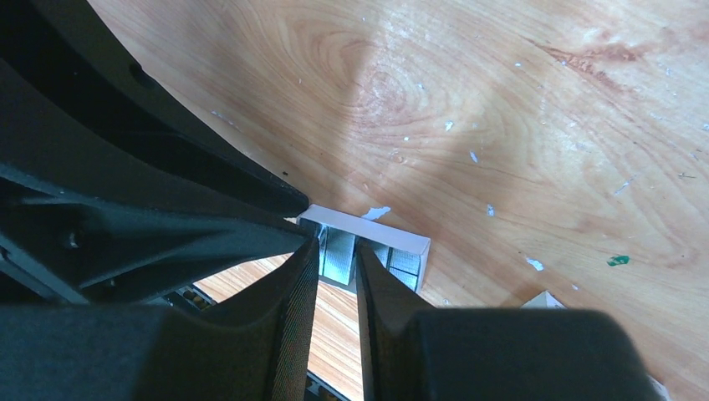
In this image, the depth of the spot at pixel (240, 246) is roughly 5.3 in.
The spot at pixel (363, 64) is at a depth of 5.1 in.
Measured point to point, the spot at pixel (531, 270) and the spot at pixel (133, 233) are 5.5 in apart.
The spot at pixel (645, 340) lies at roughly 5.0 in from the camera.
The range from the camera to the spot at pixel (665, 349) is 4.9 in.
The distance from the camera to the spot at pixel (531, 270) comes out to 5.3 in.
